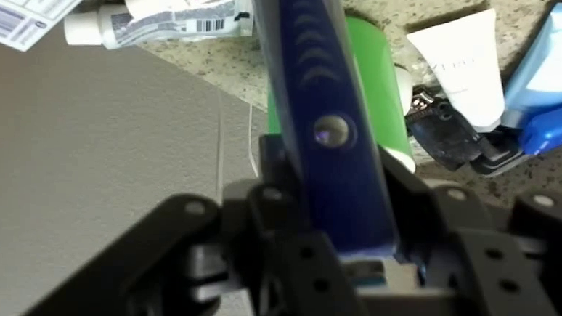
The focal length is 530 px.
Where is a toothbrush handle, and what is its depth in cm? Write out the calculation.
Pixel: (331, 150)
Edges: (265, 61), (348, 41)
Apparent size = √((348 - 265)² + (61 - 41)²) = 85 px
Real size ≈ 2.3 cm
Distance = focal length × real size / apparent size = 530 × 2.3 / 85 = 14.3 cm
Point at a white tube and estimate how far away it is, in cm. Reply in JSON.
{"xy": [454, 44], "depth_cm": 29.9}
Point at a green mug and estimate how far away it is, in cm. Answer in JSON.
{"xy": [367, 37], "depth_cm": 27.1}
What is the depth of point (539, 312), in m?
0.080
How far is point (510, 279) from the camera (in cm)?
9.1
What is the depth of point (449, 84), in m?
0.322
